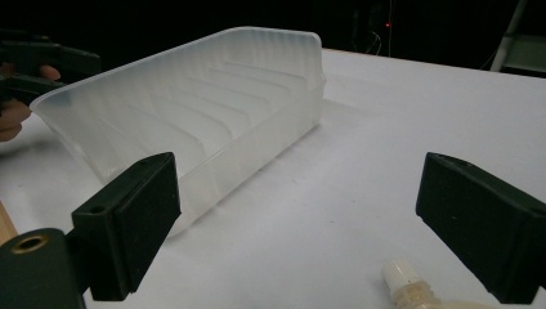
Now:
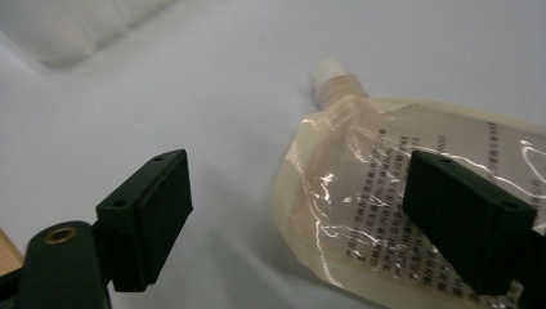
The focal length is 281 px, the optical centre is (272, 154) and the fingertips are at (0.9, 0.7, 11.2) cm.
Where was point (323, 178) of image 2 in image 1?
out of view
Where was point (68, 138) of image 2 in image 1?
out of view
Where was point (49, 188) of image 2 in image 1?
out of view
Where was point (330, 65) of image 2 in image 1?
[402, 267]
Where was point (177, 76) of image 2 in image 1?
[260, 258]
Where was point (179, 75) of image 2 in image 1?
[262, 257]
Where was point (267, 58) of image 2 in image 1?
[337, 243]
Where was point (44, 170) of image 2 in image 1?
out of view
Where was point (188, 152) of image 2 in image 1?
out of view
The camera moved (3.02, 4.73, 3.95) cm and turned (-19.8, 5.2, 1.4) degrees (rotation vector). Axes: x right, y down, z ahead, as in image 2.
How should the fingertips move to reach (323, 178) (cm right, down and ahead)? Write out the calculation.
Same point in image 1: out of view, so can't triangulate
Depth ~ 10.8 cm
Right of the camera = (x - centre x) * depth / focal length = (323 - 272) * 10.8 / 281 = 2.0 cm
Down from the camera = (y - centre y) * depth / focal length = (178 - 154) * 10.8 / 281 = 0.9 cm
From the fingertips = (right, down, depth) - fingertips = (2.0, 0.9, 10.8) - (0.9, 0.7, 11.2) = (1.1, 0.2, -0.4) cm
Between the fingers? yes
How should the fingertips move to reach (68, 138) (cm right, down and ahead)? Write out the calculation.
Same point in image 1: out of view, so can't triangulate
Depth ~ 14.1 cm
Right of the camera = (x - centre x) * depth / focal length = (68 - 272) * 14.1 / 281 = -10.2 cm
Down from the camera = (y - centre y) * depth / focal length = (138 - 154) * 14.1 / 281 = -0.8 cm
From the fingertips = (right, down, depth) - fingertips = (-10.2, -0.8, 14.1) - (0.9, 0.7, 11.2) = (-11.1, -1.5, 2.9) cm
Between the fingers? no
